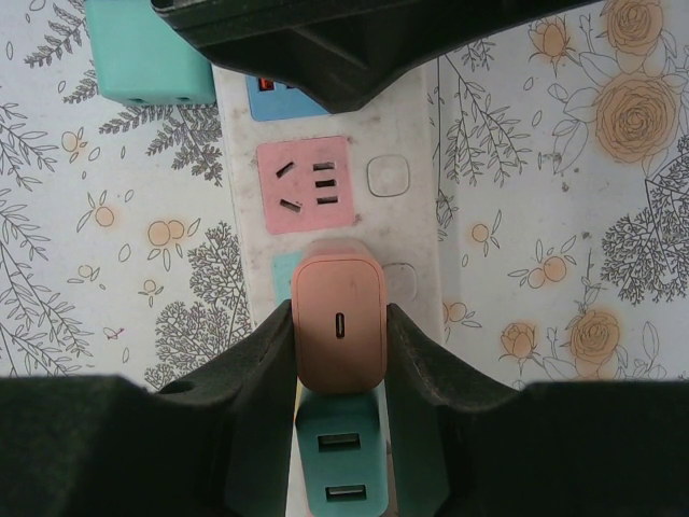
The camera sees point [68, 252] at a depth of 18.7 centimeters.
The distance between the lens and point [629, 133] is 19.6 centimeters.
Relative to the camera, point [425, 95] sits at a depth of 15.8 centimeters.
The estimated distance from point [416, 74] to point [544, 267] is 11.2 centimeters.
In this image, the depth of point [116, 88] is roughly 15.4 centimeters.
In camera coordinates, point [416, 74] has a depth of 15.6 centimeters.
